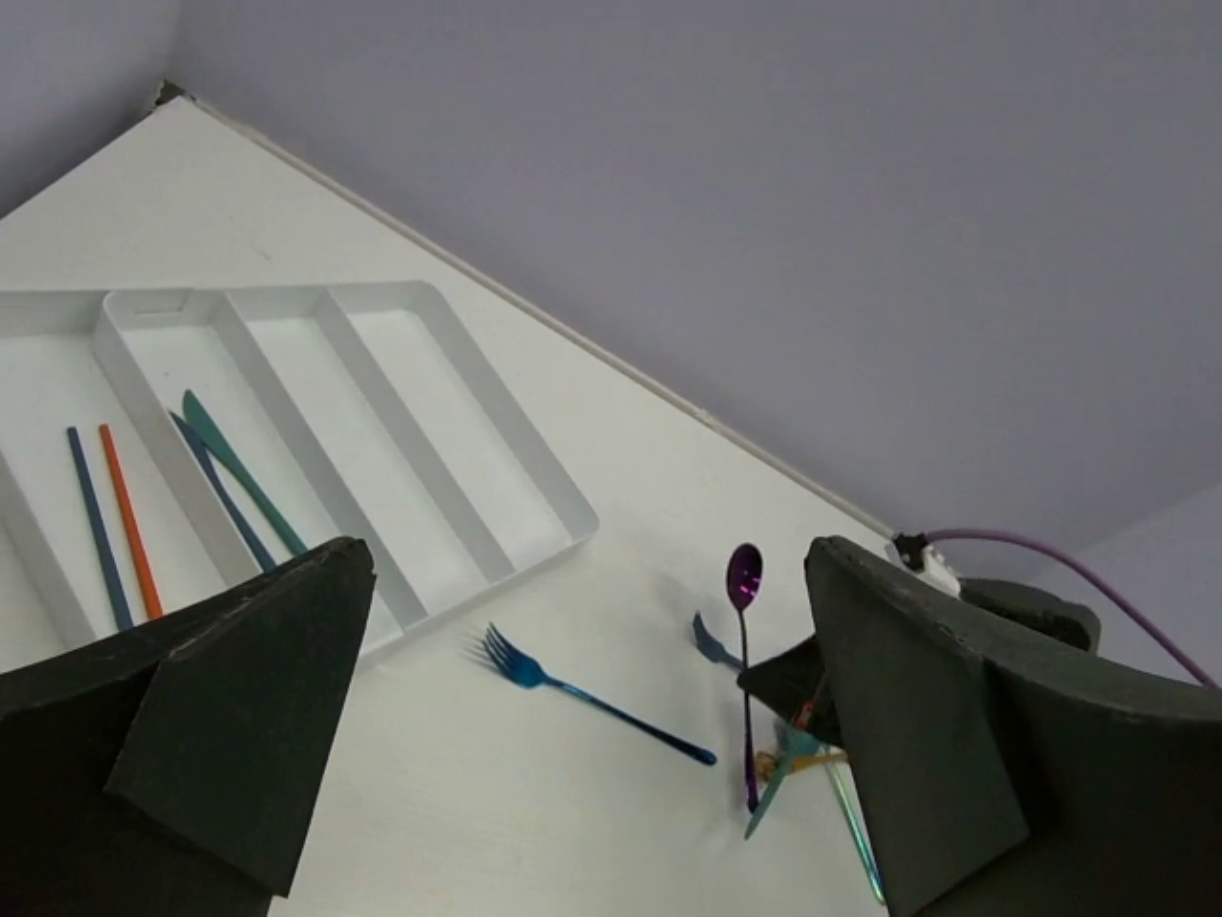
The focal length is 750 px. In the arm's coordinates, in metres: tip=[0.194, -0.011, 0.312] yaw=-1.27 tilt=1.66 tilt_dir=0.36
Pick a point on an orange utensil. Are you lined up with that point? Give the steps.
Orange utensil: pixel (130, 516)
Where the gripper would land if it went straight down: (203, 908)
Gap right in the picture ~ -0.103 m
Gap up in the picture ~ 0.170 m
Picture right, in the arm's axes = (cos(yaw), sin(yaw)) = (cos(-1.27), sin(-1.27)) = (0.296, -0.955)
Picture up, in the arm's axes = (-sin(yaw), cos(yaw)) = (0.955, 0.296)
Move = gap right * picture right + gap up * picture up = -0.103 * (0.296, -0.955) + 0.170 * (0.955, 0.296) = (0.132, 0.149) m
Goal = tip + move = (0.194, -0.011) + (0.132, 0.149) = (0.326, 0.138) m
Length of the move = sqrt(0.132**2 + 0.149**2) = 0.199 m
Lined up (within 0.02 m)? 0.199 >= 0.02, so no
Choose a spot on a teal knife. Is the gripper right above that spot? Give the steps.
Teal knife: pixel (239, 469)
Where the gripper would land if it went straight down: (203, 908)
Gap right in the picture ~ -0.066 m, after correcting for the viewing angle (in raw pixels, the point is right of the landing spot)
Gap up in the picture ~ 0.227 m
Picture right, in the arm's axes = (cos(yaw), sin(yaw)) = (cos(-1.27), sin(-1.27)) = (0.296, -0.955)
Picture up, in the arm's axes = (-sin(yaw), cos(yaw)) = (0.955, 0.296)
Move = gap right * picture right + gap up * picture up = -0.066 * (0.296, -0.955) + 0.227 * (0.955, 0.296) = (0.197, 0.130) m
Goal = tip + move = (0.194, -0.011) + (0.197, 0.130) = (0.391, 0.119) m
Length of the move = sqrt(0.197**2 + 0.130**2) = 0.236 m
Lined up (within 0.02 m)? 0.236 >= 0.02, so no
